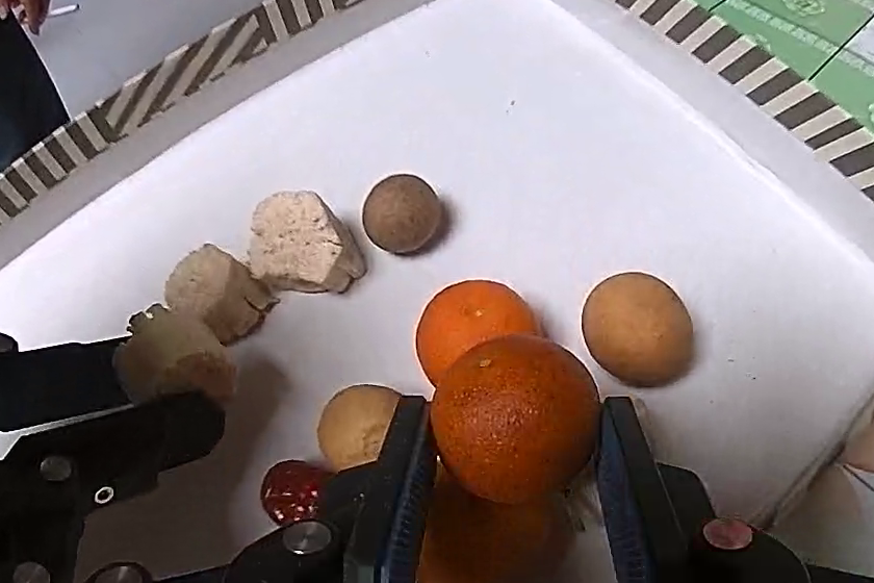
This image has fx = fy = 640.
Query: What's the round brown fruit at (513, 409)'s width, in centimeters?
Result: 2.9 cm
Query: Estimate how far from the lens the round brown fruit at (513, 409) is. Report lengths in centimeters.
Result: 10.4 cm
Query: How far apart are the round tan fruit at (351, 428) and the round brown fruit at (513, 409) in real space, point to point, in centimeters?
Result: 5.4 cm
